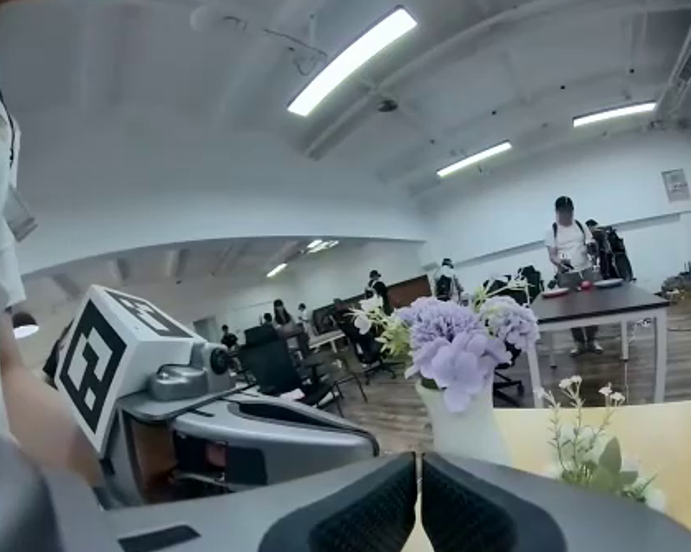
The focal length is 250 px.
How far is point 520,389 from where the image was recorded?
5.606 ft

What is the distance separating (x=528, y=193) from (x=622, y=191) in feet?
6.265

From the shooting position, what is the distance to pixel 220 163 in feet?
10.303

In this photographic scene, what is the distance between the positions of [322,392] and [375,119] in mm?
3784

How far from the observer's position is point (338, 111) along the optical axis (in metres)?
3.410

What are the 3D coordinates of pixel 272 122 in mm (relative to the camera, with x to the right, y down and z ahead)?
(-1072, -2125, 3441)

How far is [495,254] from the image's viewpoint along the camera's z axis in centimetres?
488.6

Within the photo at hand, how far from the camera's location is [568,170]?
3645 millimetres

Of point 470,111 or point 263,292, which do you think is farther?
point 263,292

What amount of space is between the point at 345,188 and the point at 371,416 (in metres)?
3.686

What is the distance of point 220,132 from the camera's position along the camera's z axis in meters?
3.199

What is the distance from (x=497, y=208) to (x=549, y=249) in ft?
10.337

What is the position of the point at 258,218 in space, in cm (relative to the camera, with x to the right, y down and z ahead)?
(-110.5, -73.5, 327.6)

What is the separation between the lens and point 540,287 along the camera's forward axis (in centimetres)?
405.4

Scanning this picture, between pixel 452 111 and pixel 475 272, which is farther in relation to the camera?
pixel 475 272

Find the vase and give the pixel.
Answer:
(464, 424)

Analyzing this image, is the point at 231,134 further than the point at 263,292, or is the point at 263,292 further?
the point at 263,292

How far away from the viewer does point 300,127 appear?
3640 millimetres
